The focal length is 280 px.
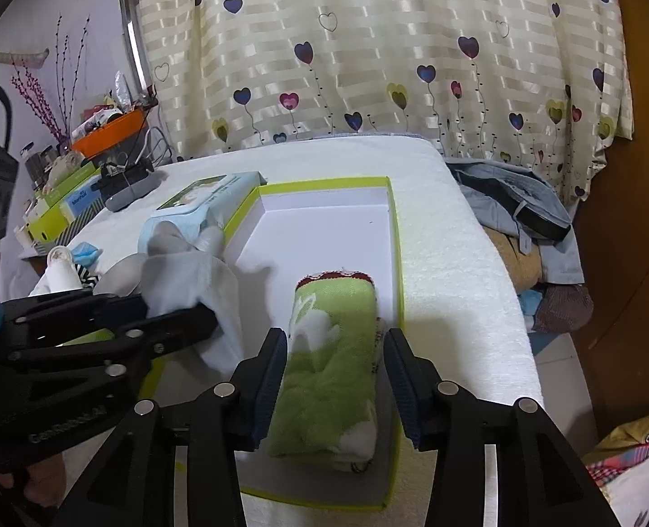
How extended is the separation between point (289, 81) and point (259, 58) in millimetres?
105

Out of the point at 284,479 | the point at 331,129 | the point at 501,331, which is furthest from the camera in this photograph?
the point at 331,129

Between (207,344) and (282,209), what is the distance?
0.686 feet

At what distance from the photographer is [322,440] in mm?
99

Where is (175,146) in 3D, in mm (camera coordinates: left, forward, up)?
(405, 629, 315)

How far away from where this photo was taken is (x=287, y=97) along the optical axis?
0.627 m

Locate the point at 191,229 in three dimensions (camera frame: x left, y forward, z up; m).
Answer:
(0.114, 0.217, 0.029)

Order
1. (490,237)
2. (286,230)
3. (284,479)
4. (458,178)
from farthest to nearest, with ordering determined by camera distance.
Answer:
1. (458,178)
2. (490,237)
3. (286,230)
4. (284,479)

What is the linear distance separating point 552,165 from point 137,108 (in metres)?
1.350

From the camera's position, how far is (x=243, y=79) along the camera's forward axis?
574 mm

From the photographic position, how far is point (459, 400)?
0.220 ft

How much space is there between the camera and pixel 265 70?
0.572m

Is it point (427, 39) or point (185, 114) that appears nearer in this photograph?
point (427, 39)

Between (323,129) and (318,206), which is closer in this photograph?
(318,206)

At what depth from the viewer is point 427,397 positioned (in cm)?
7.2

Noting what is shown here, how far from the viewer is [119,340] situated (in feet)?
0.283

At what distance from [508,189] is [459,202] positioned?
299 mm

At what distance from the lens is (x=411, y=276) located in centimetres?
21.3

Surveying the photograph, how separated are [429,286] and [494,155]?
2.309ft

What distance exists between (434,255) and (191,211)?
0.704 ft

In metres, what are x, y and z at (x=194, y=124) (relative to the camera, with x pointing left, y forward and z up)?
(0.351, 0.622, 0.372)

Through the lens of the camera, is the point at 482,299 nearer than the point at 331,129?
Yes

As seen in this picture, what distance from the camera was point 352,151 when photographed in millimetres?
436
